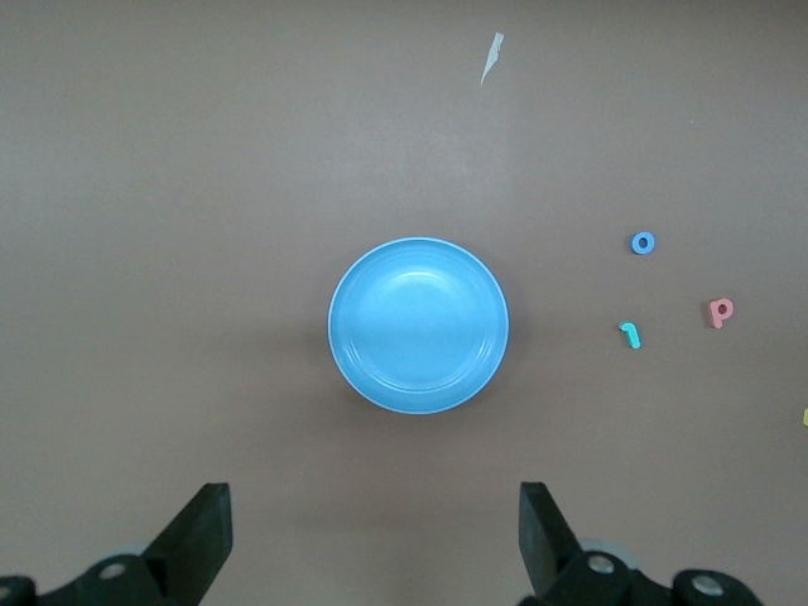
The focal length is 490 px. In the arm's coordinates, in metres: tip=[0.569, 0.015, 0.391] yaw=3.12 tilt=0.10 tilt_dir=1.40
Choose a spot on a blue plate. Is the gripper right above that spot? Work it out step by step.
Blue plate: pixel (419, 309)
Where the gripper would land: (404, 300)
Gap right in the image: about 0.018 m
Gap up in the image: about -0.012 m
Image right, in the arm's axes = (cos(yaw), sin(yaw)) = (cos(3.12), sin(3.12)) = (-1.000, 0.022)
Image up, in the arm's axes = (-sin(yaw), cos(yaw)) = (-0.022, -1.000)
Move = gap right * image right + gap up * image up = 0.018 * (-1.000, 0.022) + (-0.012) * (-0.022, -1.000) = (-0.018, 0.012) m
New position = tip + move = (0.569, 0.015) + (-0.018, 0.012) = (0.551, 0.027) m
Distance to move = sqrt((-0.018)^2 + 0.012^2) = 0.022 m
Lined up (within 0.02 m)? 0.022 >= 0.02, so no
